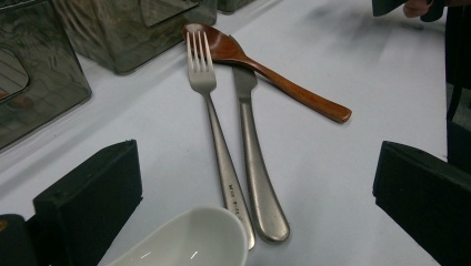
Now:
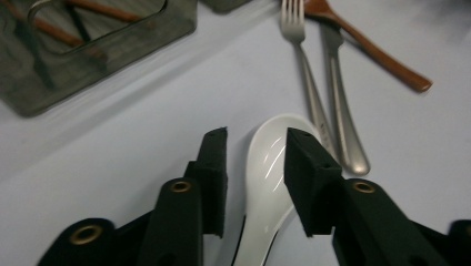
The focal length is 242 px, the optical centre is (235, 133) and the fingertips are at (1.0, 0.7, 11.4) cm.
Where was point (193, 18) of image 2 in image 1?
[84, 85]
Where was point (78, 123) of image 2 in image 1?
out of view
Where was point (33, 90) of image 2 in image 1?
out of view
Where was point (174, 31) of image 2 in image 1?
[63, 103]
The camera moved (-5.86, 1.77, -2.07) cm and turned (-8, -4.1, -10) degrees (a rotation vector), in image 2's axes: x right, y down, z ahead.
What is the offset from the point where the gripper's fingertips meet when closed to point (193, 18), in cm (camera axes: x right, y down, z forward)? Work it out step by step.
Same point in image 1: (84, 85)
Lens distortion: small
Corrected for the turn = (84, 85) rotated by (8, 4.1, 10) degrees = (114, 27)
Shift in x = 114 - 193 = -79 px
Pixels from centre = 114 - 235 = -121 px
Depth = (focal length · move right - pixels from centre · move ahead) / shift = (242 · (-5.86) - (-121) · (-2.07)) / (-79) = (-1418.12 - 250.47) / (-79) = -1668.59 / (-79) = 21.1 cm
Right of the camera = (x - centre x) · depth / focal length = (193 - 235) · 21.1 / 242 = -3.7 cm
Down from the camera = (y - centre y) · depth / focal length = (18 - 133) · 21.1 / 242 = -10.0 cm
Offset = (right, down, depth) - fingertips = (-3.7, -10.0, 21.1) - (1.0, 0.7, 11.4) = (-4.7, -10.7, 9.7) cm
Would closing now pinch that exact spot? no
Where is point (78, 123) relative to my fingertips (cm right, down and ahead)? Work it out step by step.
Same point in image 1: out of view, so can't triangulate
Depth ≈ 15.6 cm
Right of the camera = (x - centre x) · depth / focal length = (78 - 235) · 15.6 / 242 = -10.1 cm
Down from the camera = (y - centre y) · depth / focal length = (123 - 133) · 15.6 / 242 = -0.6 cm
Offset = (right, down, depth) - fingertips = (-10.1, -0.6, 15.6) - (1.0, 0.7, 11.4) = (-11.1, -1.3, 4.2) cm
Would closing now pinch that exact spot? no
